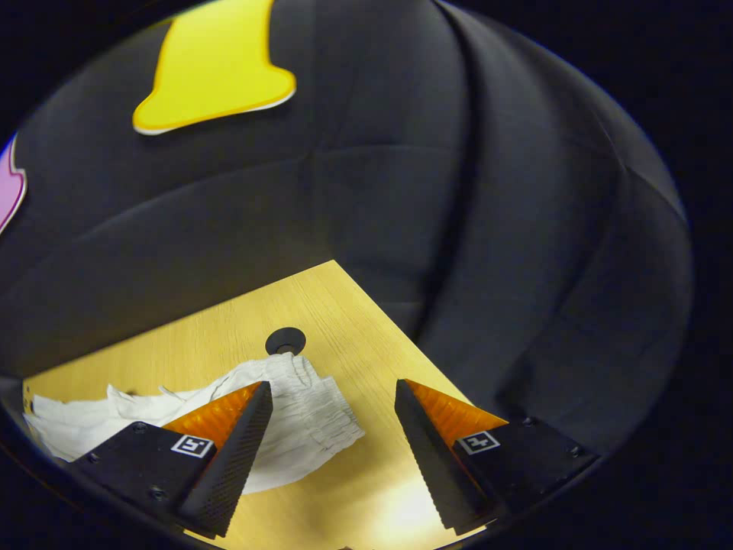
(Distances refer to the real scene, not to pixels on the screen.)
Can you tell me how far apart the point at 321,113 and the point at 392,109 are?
0.106m

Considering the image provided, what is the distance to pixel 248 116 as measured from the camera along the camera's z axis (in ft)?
0.586

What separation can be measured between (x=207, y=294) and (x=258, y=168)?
0.226m

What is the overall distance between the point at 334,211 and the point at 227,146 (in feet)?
0.624

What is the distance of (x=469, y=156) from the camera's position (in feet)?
1.167

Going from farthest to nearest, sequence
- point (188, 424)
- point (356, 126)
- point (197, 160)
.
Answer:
point (356, 126)
point (197, 160)
point (188, 424)

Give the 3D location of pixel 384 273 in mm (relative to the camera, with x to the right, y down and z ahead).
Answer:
(36, -4, 486)

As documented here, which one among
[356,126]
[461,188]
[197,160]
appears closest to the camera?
[197,160]

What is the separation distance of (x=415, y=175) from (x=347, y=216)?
0.465ft

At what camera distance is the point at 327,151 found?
0.265 metres

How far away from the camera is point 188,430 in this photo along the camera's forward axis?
6.3 centimetres

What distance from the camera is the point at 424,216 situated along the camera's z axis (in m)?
0.441

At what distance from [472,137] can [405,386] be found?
430 millimetres

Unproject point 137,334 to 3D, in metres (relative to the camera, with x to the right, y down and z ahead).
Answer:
(-0.385, 0.115, 0.269)

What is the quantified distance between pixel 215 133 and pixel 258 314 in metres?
0.278

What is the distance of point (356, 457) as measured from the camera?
0.571ft

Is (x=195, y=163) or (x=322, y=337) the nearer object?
(x=195, y=163)

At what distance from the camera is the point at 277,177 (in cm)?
25.5

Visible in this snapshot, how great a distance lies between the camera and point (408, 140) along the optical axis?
0.313 m

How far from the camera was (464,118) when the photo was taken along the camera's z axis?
316mm

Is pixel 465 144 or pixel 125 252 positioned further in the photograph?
pixel 465 144

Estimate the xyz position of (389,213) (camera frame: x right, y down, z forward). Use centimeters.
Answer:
(4.2, -11.8, 40.4)

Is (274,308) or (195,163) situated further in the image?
(274,308)
